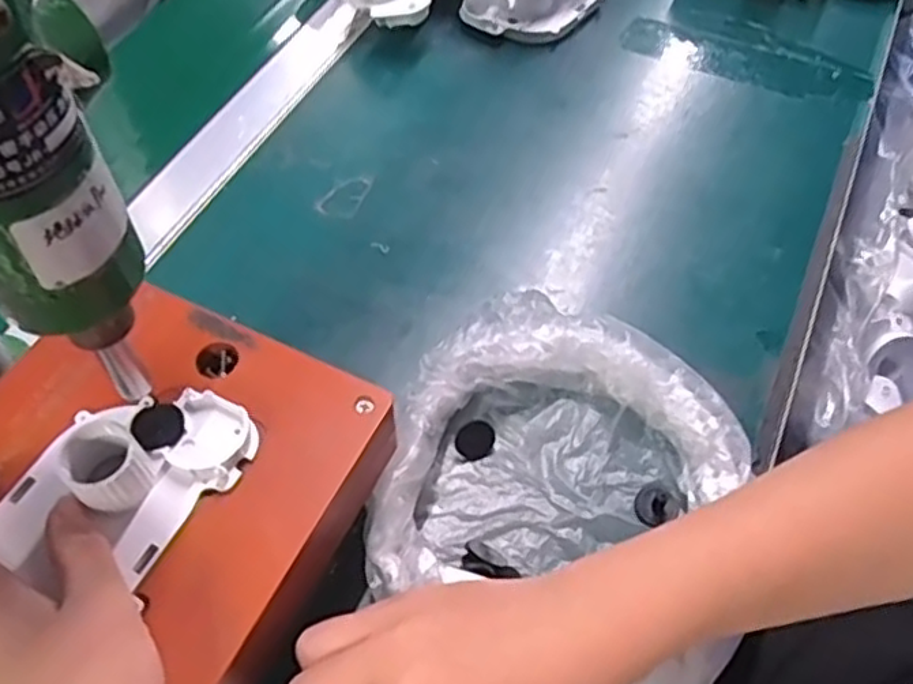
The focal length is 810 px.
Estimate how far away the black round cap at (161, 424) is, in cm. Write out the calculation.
Opposite edges: (130, 427), (185, 427)
True size ≈ 2.2 cm
Size in pixels = 185 - 130 = 55 px
Distance = focal length · true size / size in pixels = 810 · 2.2 / 55 = 32.4 cm
